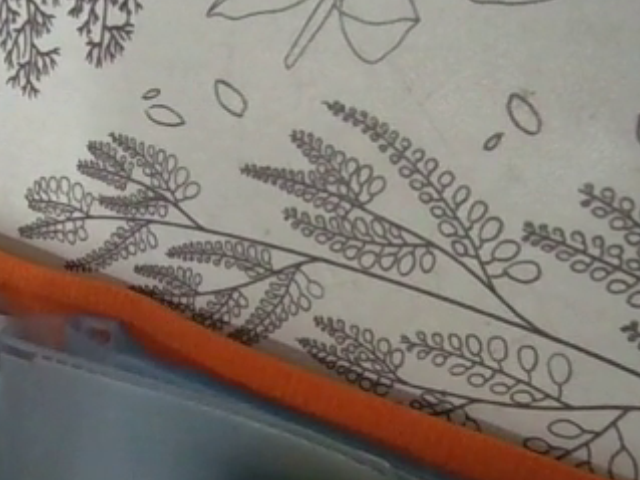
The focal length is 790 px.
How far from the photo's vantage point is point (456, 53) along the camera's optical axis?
84 millimetres

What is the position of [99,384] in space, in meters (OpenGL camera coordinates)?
(-0.028, -0.018, -0.096)

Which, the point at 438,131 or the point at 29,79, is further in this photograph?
the point at 29,79

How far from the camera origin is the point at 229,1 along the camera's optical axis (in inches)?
3.70

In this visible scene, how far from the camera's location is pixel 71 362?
9.7 centimetres

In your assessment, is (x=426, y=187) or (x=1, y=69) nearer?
(x=426, y=187)

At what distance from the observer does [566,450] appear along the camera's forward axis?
0.280 feet

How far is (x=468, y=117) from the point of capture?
0.276 ft

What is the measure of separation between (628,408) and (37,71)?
0.284 ft

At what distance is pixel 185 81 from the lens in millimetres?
98

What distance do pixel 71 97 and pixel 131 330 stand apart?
3.4 centimetres

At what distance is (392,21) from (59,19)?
0.161 feet

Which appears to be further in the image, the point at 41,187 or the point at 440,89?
the point at 41,187

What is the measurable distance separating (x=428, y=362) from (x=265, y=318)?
21 mm

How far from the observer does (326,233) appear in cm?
9.3

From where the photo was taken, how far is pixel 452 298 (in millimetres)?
88

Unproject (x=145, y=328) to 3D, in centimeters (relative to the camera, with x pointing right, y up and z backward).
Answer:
(-2.4, -1.2, -10.5)

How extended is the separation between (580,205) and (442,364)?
0.023 metres

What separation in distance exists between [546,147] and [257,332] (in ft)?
0.135

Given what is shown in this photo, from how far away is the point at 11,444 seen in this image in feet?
0.335

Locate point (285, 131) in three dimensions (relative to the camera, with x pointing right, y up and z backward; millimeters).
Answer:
(-4, 13, -93)
